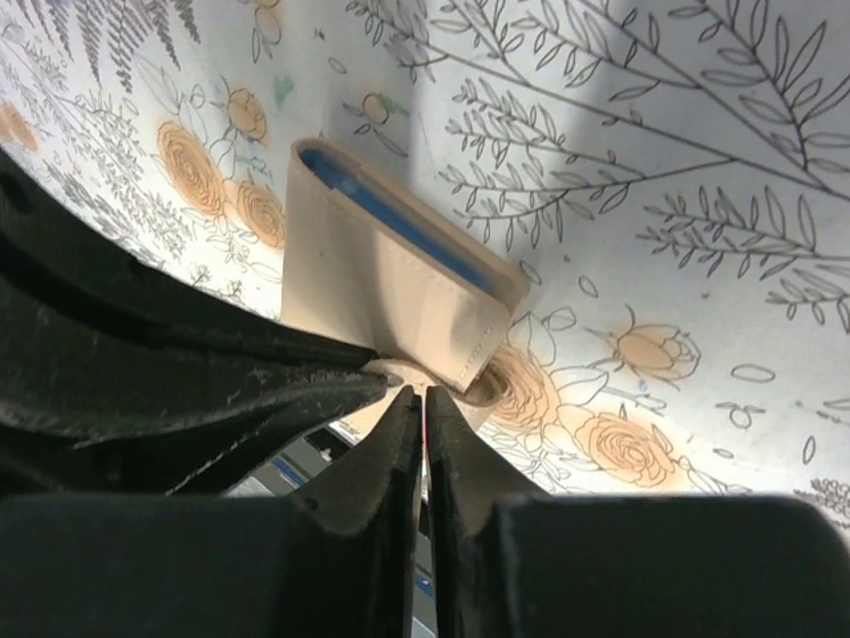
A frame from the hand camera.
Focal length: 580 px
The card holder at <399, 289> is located 3.1 centimetres from the end effector's fingertips.
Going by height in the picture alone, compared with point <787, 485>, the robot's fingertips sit higher.
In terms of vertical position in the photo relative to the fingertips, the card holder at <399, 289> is further up.
